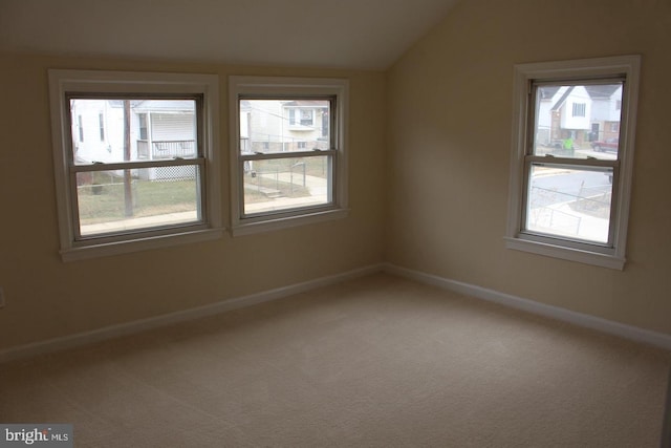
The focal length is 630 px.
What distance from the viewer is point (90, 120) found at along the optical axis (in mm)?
3967

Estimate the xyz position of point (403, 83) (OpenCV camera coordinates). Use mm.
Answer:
(581, -1206, 5391)

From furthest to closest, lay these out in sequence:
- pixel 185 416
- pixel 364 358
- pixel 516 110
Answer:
pixel 516 110, pixel 364 358, pixel 185 416

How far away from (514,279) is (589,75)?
5.21ft

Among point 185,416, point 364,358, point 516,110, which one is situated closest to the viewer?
point 185,416

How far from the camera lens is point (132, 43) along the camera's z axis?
3822 millimetres

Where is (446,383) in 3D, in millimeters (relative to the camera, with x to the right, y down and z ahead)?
(632, 910, 3586)

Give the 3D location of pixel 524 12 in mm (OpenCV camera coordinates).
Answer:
(1354, -1515, 4492)

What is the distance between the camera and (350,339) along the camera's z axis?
4.22 meters

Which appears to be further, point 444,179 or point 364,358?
point 444,179

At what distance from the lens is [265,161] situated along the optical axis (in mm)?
4910

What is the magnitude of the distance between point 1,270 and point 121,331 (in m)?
0.85

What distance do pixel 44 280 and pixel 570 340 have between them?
11.2 feet

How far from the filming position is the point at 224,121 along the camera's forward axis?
4504 mm

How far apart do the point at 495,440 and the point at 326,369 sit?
1.12m

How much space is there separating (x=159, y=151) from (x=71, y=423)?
189 cm

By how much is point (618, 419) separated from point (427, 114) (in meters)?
2.88

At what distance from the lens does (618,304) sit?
4270mm

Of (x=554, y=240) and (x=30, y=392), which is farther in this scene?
(x=554, y=240)

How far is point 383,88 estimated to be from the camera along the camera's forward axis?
217 inches

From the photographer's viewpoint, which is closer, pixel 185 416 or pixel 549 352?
pixel 185 416

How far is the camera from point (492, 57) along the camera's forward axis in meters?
4.73

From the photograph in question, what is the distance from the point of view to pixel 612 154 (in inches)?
167
